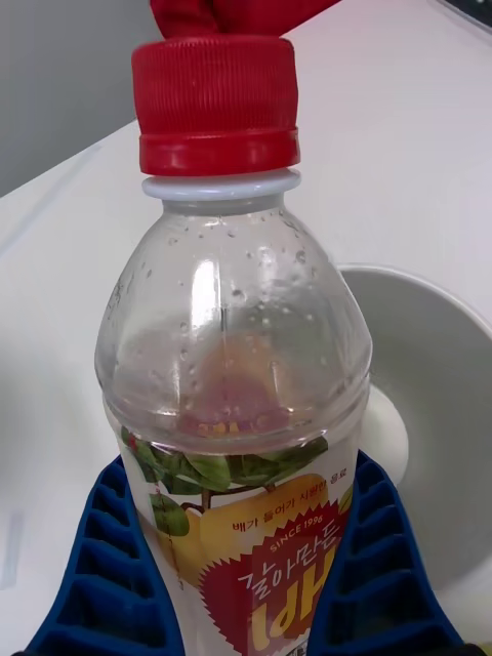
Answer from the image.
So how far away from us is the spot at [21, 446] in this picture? 517 millimetres.
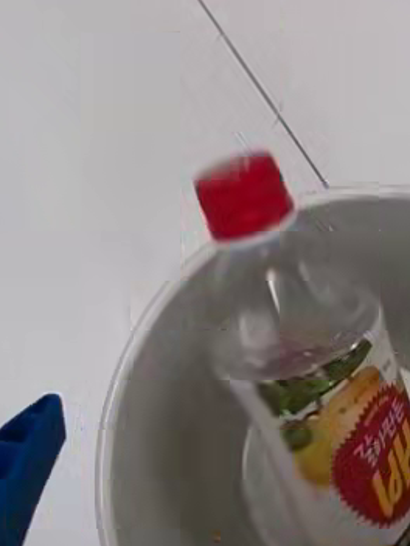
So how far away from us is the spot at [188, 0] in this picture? 571 millimetres.
